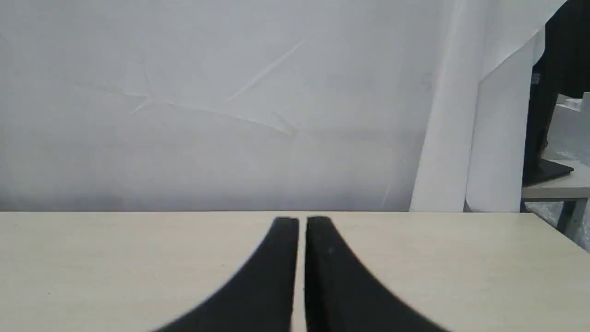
1. How far into the scene is the white curtain at x=230, y=105, counting from the camera? Round it. Reply in plain English.
I'd estimate 0.67 m.
2. Is the camera more than 1.6 m away from the point at x=204, y=33? (Y/N)
N
3. What distance is the point at x=67, y=90 from the camera at? Round it. Reply in plain English.
0.66 m.
4. Quick one: depth of the point at x=312, y=59? Round it. Reply in plain English.
Roughly 0.65 m from the viewpoint.
5. Check which of the point at x=510, y=67 and the point at x=324, y=174 is farther from the camera. Reply in plain English.
The farther one is the point at x=324, y=174.
6. Compute the norm of the vector from the white curtain at x=230, y=105 to the point at x=220, y=257. Round it. Reply in plain English.
About 0.25 m apart.
7. Work out how far the point at x=472, y=198 is from the camera's viewpoint. Round it. Reply in plain English.
Approximately 0.67 m.
